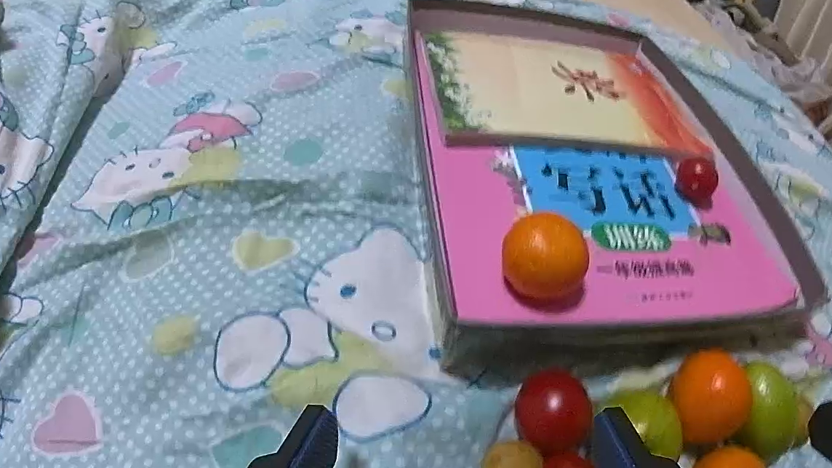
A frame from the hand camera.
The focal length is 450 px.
If the camera rolled a full turn around its lens axis, which side of the image would the red tomato seen at x=552, y=407 be on, left or right?
right
Scanning the photo bottom row first and moving up, which gets encountered later, the red tomato seen at x=552, y=407 or the small orange fruit seen at x=544, y=247?
the small orange fruit
